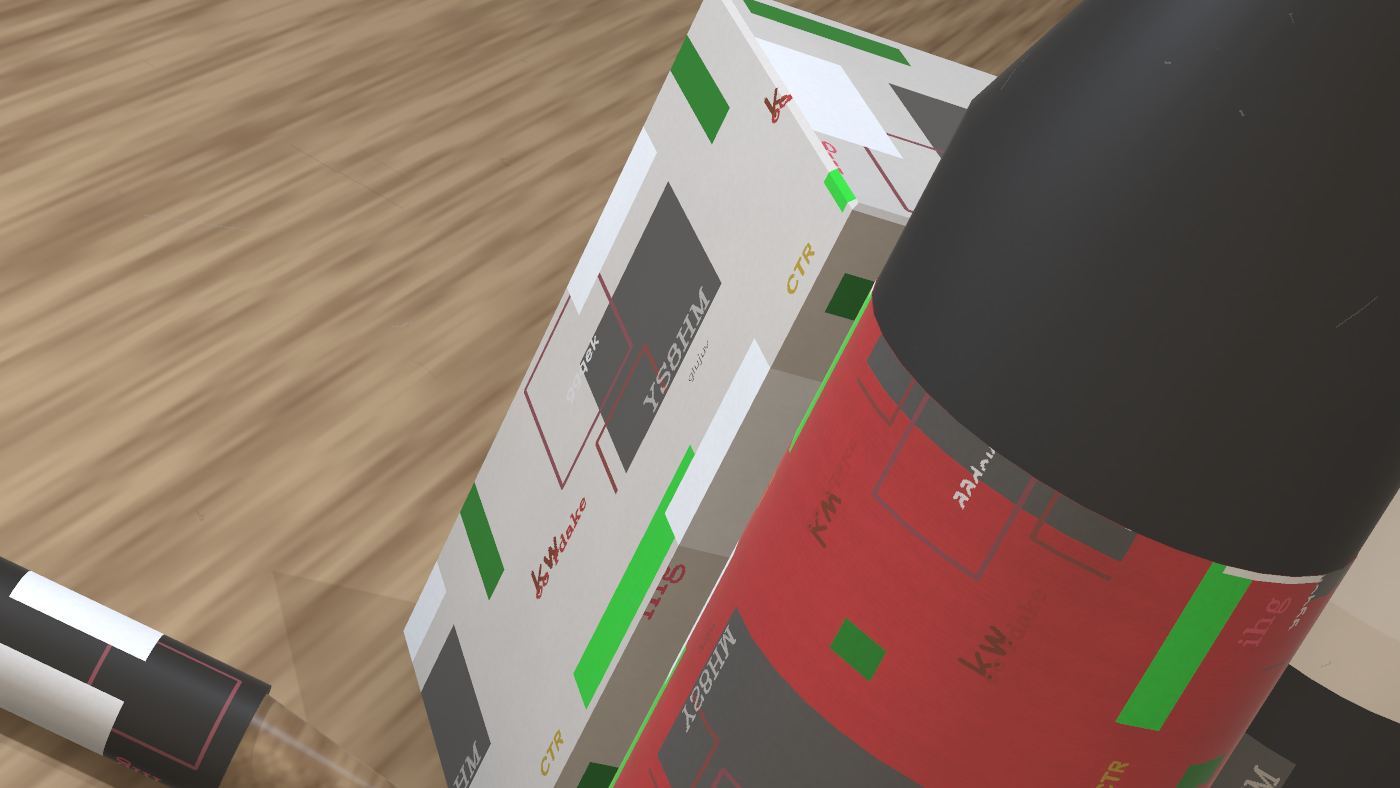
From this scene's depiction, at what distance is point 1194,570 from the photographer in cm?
29.0

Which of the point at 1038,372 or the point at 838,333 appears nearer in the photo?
the point at 1038,372

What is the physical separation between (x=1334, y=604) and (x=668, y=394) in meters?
0.095

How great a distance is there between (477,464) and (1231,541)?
22.4cm

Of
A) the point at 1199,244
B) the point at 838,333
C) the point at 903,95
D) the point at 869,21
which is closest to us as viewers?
the point at 1199,244

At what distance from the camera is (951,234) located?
29.5cm

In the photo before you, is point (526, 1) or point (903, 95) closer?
point (903, 95)

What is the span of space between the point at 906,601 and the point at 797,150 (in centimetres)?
7.7

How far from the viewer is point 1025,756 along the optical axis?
0.299m

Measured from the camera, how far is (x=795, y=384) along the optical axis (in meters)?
0.349

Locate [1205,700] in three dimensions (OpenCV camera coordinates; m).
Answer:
(0.053, 0.032, 0.301)

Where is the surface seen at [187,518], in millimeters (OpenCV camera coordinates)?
(-78, 19, 438)

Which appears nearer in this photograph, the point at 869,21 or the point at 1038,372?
the point at 1038,372

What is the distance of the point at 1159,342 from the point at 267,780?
0.147 meters

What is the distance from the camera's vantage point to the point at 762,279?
35.5cm

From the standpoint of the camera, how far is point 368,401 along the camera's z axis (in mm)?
495

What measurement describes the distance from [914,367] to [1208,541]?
35 mm

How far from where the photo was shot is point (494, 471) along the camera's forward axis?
41.8 centimetres

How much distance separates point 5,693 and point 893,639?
0.431 ft

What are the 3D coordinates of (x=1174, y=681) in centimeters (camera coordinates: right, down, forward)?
(4.9, 3.0, 29.7)

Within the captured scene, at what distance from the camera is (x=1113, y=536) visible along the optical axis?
11.33 inches

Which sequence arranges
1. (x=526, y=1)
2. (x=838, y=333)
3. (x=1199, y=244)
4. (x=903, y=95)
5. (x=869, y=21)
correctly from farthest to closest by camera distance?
(x=869, y=21)
(x=526, y=1)
(x=903, y=95)
(x=838, y=333)
(x=1199, y=244)

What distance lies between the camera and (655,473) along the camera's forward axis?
0.369 meters
